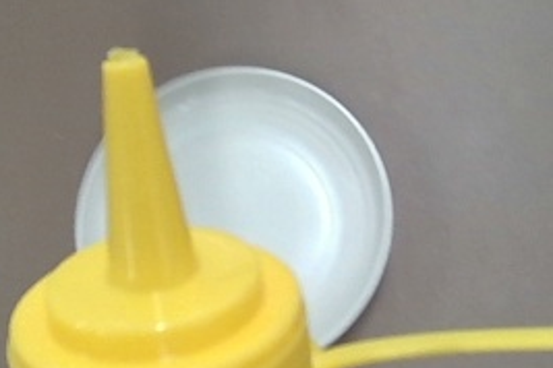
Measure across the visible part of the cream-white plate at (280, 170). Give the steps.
Physical span ≈ 18.5 cm
Opposite edges: (177, 79), (383, 274)
Span in the image = √((383 − 177)² + (274 − 79)²) = 284 px
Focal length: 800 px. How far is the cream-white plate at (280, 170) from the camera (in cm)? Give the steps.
Distance from the camera = focal length × physical span / span in the image = 800 × 18.5 / 284 = 52.1 cm
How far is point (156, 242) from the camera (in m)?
0.097
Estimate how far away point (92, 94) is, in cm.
56.9
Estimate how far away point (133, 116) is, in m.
0.096
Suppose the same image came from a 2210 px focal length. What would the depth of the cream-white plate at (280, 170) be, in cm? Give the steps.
Distance from the camera = focal length × physical span / span in the image = 2210 × 18.5 / 284 = 144.0 cm
